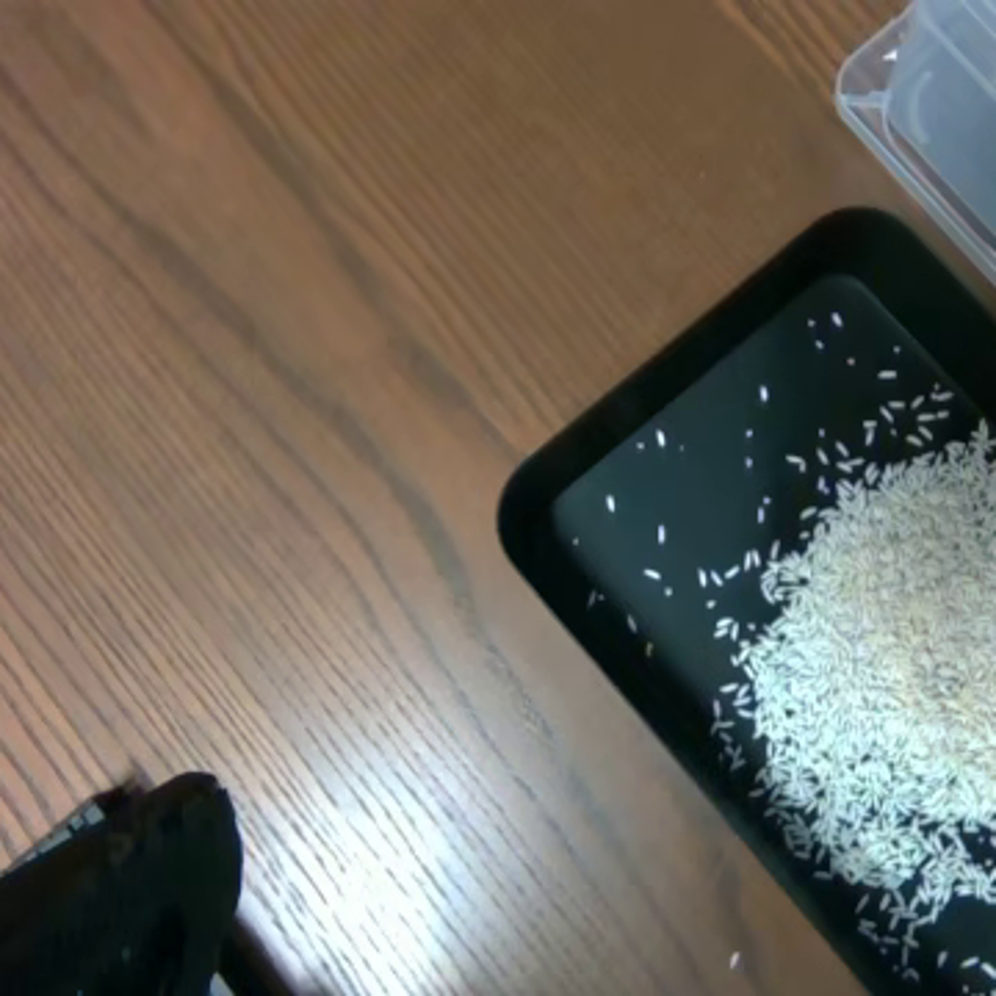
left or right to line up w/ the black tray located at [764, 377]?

right

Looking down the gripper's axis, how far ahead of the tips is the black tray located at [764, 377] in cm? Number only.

26.9

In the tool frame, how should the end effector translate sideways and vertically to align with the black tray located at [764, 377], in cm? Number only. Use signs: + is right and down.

5.9, 4.1

